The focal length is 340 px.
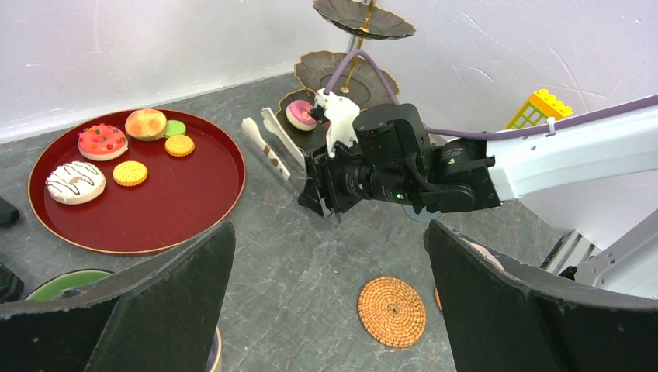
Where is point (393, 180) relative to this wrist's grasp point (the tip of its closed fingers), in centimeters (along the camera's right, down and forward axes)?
(7.1, -2.7, 24.2)

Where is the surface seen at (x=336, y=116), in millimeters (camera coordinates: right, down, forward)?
(2, -88, 418)

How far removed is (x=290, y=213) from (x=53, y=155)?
37.8cm

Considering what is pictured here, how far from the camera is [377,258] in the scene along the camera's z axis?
22.04 inches

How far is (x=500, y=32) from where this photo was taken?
68.6cm

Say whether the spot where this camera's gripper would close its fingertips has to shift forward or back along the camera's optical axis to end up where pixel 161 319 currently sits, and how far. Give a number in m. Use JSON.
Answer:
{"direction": "back", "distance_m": 0.065}

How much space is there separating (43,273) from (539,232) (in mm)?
848

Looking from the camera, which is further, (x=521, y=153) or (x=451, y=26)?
(x=451, y=26)

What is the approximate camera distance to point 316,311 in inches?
18.82

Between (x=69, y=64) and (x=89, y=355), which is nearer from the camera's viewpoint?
(x=89, y=355)

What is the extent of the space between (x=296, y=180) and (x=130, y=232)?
10.91 inches

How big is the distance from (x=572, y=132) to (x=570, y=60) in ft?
1.41

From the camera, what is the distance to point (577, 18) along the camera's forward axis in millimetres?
589

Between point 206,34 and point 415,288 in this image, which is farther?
point 206,34

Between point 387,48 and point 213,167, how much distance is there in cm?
58.2

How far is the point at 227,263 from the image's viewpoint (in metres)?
0.14

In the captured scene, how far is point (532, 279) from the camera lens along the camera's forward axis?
8.2 cm

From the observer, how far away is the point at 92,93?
59.0 cm

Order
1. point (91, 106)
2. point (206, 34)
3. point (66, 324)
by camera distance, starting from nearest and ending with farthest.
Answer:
point (66, 324)
point (91, 106)
point (206, 34)

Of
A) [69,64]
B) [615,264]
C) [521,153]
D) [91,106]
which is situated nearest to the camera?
[521,153]

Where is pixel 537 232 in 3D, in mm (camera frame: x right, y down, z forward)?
(425, 95, 698)

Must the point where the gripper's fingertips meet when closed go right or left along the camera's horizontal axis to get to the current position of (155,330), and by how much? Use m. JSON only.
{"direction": "left", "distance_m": 0.042}

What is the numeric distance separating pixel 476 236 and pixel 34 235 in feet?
2.33

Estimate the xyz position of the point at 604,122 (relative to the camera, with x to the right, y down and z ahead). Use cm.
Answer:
(23.6, -5.7, 29.1)

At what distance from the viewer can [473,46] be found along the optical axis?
73.6 cm

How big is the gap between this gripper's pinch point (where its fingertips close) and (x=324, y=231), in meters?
0.42

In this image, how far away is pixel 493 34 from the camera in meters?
0.70
